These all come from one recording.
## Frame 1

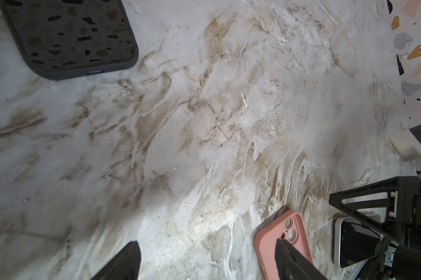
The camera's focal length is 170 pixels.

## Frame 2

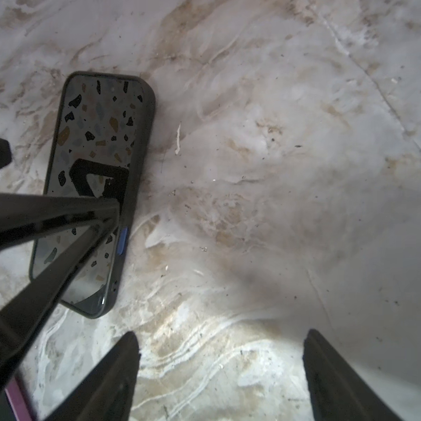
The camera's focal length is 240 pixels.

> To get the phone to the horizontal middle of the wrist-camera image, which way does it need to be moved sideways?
Right.
